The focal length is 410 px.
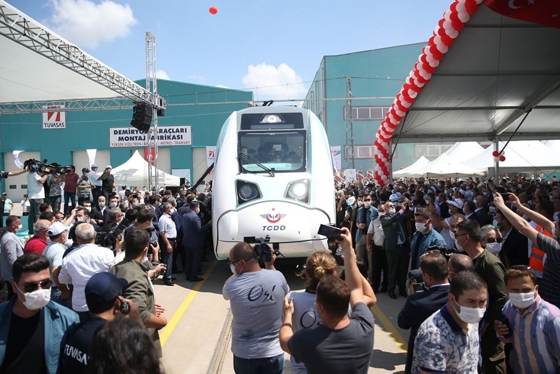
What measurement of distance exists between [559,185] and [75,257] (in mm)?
15238

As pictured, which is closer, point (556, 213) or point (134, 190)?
point (556, 213)

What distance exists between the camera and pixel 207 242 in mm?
12712

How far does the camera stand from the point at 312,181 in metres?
7.54

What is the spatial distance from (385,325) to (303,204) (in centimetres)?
243

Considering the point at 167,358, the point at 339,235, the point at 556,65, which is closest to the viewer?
the point at 339,235

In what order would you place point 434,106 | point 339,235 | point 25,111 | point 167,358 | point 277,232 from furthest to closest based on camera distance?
point 25,111 → point 434,106 → point 277,232 → point 167,358 → point 339,235

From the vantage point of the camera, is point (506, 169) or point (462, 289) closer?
point (462, 289)

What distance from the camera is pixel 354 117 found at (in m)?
35.0

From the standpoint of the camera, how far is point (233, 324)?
3.23m

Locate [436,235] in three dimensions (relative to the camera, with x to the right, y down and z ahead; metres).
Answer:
(2.07, 0.64, 5.42)

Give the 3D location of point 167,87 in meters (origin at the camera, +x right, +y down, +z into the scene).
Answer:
(-9.11, -8.06, 33.25)

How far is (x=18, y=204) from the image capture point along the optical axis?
30.5 m

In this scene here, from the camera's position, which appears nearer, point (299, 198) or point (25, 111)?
point (299, 198)

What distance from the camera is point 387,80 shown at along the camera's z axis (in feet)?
112

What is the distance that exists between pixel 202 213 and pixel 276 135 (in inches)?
142

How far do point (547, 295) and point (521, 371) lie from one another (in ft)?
3.64

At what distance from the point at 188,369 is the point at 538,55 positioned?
11.5 metres

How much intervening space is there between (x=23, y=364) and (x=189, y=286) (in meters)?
5.74

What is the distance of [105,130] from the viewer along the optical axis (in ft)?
110

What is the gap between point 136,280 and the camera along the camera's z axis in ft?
11.0

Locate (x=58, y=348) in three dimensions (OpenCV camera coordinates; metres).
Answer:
(-1.32, 0.96, 2.44)

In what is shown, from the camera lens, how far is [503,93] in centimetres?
1337
